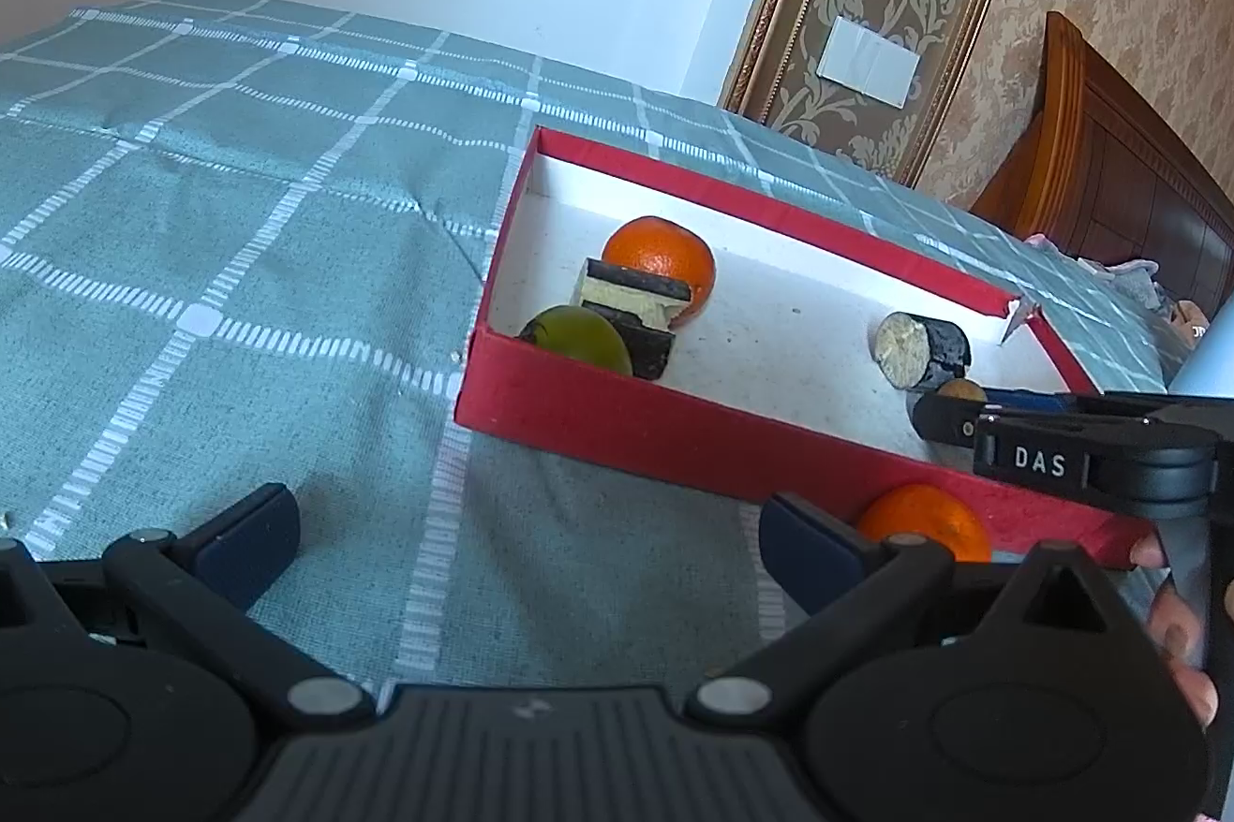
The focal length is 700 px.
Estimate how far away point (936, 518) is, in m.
0.166
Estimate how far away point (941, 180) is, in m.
1.060
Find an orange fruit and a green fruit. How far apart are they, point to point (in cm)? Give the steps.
Orange fruit: pixel (650, 242), depth ≈ 25.1 cm
Green fruit: pixel (572, 331), depth ≈ 19.5 cm
Offset in the image plane ≈ 4.5 cm
Depth offset = 25.1 − 19.5 = 5.6 cm
Straight-line distance = √(offset in the image plane² + depth offset²) = √(4.5² + 5.6²) = 7.2 cm
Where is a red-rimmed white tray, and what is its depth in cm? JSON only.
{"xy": [801, 399], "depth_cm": 25.5}
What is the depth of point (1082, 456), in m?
0.148
